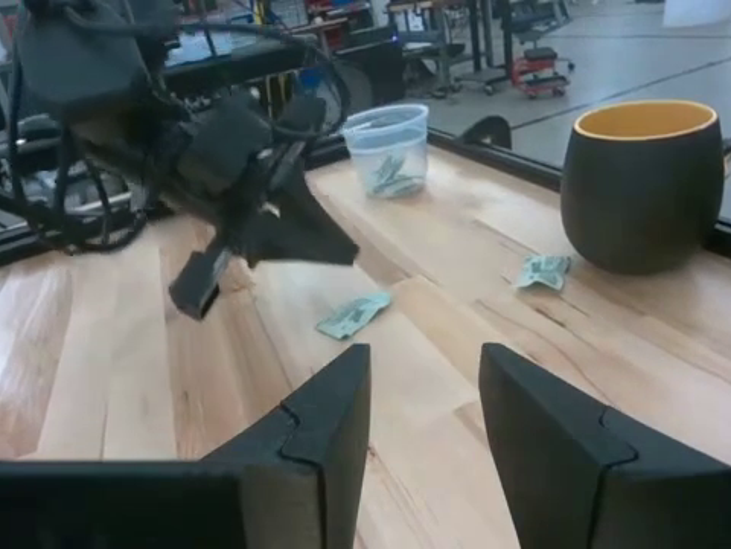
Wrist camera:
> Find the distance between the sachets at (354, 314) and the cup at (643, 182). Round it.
9 inches
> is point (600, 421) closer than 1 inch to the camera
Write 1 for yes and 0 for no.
0
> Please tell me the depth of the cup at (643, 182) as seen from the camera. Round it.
12 inches
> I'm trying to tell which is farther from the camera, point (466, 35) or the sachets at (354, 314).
point (466, 35)
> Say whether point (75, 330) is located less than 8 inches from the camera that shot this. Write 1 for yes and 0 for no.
0
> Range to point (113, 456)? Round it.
12 inches
